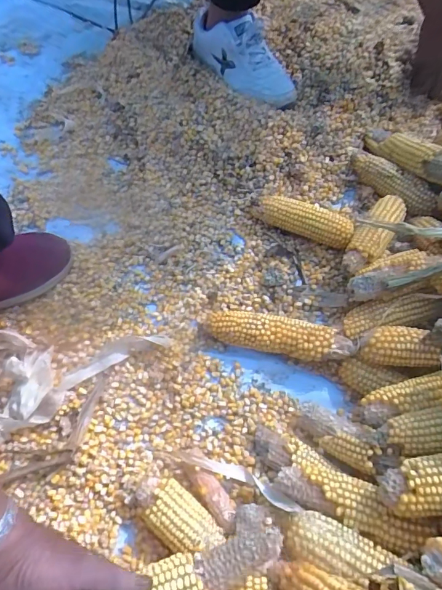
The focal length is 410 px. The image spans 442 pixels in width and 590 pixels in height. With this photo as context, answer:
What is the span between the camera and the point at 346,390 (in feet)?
1.75

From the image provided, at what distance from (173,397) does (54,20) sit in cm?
81.5

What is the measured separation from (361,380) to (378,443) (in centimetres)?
9.7

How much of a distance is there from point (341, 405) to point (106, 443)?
0.30 meters

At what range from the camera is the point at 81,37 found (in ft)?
2.68

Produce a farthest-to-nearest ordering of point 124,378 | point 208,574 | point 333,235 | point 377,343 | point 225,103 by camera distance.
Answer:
point 225,103 → point 333,235 → point 124,378 → point 377,343 → point 208,574

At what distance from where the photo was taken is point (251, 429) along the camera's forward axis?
502 millimetres

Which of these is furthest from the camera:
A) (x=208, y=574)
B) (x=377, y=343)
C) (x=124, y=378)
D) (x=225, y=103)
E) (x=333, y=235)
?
(x=225, y=103)

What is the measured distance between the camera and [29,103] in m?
0.75

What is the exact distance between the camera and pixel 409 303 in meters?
0.53

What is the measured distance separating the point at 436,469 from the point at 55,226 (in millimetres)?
579

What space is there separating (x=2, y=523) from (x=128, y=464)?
0.650 feet

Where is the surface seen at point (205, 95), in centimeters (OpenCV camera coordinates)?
(-2.6, -34.8, 71.5)

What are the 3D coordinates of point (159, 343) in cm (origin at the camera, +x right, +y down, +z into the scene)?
(-8.2, 6.4, 54.4)

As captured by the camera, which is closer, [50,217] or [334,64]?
[50,217]

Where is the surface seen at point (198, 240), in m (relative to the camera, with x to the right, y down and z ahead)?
(-0.034, -0.083, 0.627)

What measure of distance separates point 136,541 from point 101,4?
0.99 m

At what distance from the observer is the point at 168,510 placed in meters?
0.43

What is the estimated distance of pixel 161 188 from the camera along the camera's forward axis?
646mm

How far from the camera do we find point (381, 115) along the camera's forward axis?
75.4 centimetres

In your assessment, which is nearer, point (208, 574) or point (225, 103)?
point (208, 574)

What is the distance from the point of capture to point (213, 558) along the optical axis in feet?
1.12
